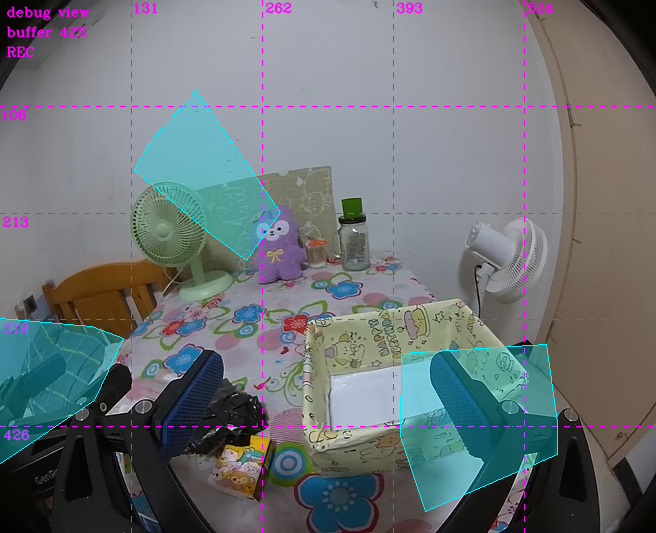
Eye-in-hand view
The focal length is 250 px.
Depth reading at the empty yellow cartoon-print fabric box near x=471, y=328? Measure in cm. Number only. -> 25.2
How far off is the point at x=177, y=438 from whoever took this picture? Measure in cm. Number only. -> 6.1
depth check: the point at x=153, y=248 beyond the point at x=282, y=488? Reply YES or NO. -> YES
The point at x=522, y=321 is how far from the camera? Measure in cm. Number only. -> 100.0
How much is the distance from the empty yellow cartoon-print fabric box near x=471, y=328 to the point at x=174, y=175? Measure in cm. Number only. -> 85.8
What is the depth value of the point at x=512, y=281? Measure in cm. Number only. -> 59.0
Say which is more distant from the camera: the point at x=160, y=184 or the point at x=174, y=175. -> point at x=174, y=175
